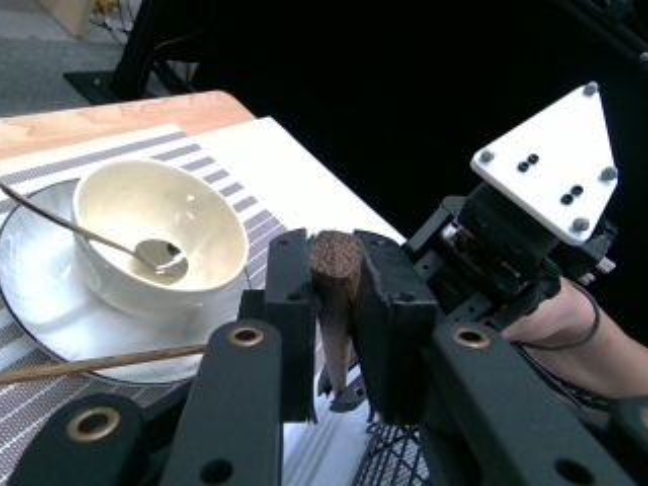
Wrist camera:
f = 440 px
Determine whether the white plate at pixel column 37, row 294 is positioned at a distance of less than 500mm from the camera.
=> Yes.
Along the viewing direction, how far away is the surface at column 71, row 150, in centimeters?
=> Approx. 38.1cm.
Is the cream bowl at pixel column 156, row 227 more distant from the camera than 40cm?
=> No.
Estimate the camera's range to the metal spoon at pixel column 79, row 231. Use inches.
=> Approx. 9.2in.
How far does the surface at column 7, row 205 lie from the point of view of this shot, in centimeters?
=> Approx. 30.5cm.
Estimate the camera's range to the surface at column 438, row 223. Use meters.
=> Approx. 0.236m.
